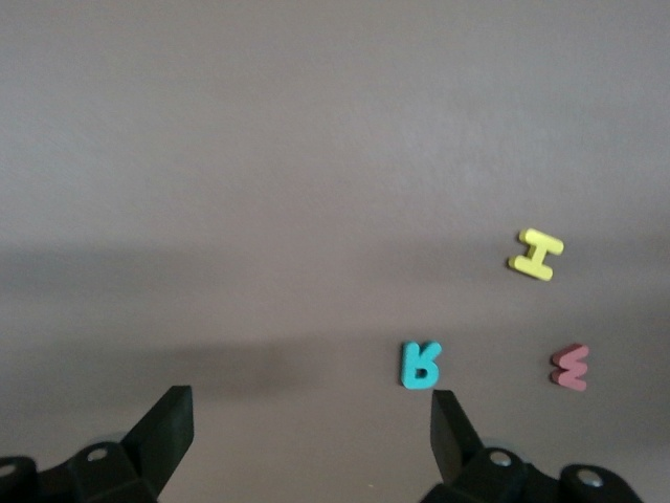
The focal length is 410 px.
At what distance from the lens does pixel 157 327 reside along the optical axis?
26.4 cm

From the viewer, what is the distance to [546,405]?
1.015ft

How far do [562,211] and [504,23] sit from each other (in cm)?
13.5

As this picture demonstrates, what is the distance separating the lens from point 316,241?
0.889ft

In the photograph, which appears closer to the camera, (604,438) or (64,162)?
(64,162)

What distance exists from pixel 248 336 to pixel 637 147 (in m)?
0.31

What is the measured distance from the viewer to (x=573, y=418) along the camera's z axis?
314 millimetres

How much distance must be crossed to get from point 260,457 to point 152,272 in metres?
0.15

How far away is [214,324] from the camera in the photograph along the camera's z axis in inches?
10.57

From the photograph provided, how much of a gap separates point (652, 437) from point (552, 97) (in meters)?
0.28

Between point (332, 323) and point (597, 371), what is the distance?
212 millimetres

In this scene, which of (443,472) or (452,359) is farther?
(452,359)

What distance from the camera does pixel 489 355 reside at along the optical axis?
29.8 centimetres

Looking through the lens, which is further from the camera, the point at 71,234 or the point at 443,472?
the point at 71,234

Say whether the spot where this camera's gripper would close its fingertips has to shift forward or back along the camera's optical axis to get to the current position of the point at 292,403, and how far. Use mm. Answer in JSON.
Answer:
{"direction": "forward", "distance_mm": 118}

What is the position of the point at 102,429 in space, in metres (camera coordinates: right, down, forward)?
(-0.157, 0.115, 0.267)

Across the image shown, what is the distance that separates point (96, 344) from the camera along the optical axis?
0.26 m

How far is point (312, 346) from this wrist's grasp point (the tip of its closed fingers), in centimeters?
11.5

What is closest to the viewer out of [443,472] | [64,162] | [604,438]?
[443,472]

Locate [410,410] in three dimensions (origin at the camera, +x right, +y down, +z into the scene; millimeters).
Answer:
(53, 112, 295)

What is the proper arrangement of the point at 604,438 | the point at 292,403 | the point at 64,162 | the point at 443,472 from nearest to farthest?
the point at 443,472 → the point at 64,162 → the point at 292,403 → the point at 604,438

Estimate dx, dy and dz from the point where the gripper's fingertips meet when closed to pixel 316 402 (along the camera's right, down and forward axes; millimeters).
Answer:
(-5, 41, 120)

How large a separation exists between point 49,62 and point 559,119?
328mm

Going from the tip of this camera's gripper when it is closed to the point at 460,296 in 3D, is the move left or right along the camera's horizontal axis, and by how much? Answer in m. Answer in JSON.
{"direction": "right", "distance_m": 0.097}

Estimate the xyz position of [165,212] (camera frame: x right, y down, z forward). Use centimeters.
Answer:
(-10.9, -2.8, 25.6)

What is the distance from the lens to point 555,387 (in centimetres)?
30.8

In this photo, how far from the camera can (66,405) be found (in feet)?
0.86
